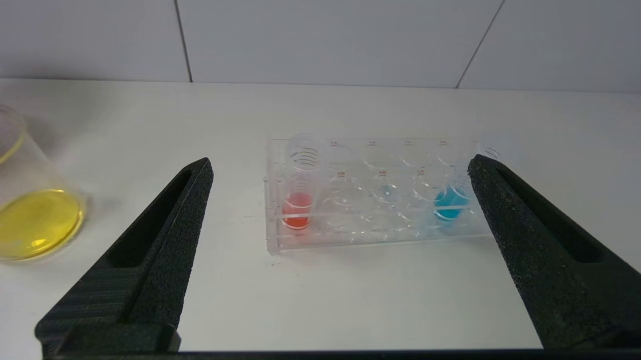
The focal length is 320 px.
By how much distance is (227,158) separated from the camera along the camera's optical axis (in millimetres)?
382

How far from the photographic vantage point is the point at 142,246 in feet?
0.259

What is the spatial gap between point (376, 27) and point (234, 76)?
202 mm

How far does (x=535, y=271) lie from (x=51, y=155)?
43.4 centimetres

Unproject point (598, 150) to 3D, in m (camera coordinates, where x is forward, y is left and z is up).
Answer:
(0.475, -0.418, 0.040)

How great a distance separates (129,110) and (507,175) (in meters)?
0.428

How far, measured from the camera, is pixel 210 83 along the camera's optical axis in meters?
0.453

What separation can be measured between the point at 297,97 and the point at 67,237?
310mm

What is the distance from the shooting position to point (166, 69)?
423 millimetres

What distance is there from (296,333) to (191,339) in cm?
8.5

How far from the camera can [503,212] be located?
96 mm

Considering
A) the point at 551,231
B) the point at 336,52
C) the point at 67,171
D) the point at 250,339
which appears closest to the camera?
the point at 551,231

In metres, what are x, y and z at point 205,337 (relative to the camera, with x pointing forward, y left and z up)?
(0.260, 0.091, -0.130)

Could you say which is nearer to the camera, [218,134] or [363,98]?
[218,134]

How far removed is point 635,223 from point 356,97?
1.269 feet

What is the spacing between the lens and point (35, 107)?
0.378 meters

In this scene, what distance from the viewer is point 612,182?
1.429ft

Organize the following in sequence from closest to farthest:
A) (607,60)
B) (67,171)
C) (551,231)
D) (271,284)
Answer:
(551,231), (271,284), (67,171), (607,60)

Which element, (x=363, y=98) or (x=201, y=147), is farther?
(x=363, y=98)

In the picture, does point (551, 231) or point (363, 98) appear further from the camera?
point (363, 98)

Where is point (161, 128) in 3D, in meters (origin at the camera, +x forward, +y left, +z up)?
(0.394, 0.191, 0.060)

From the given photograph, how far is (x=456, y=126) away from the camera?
46.6cm

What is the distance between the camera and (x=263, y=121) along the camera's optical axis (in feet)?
1.391
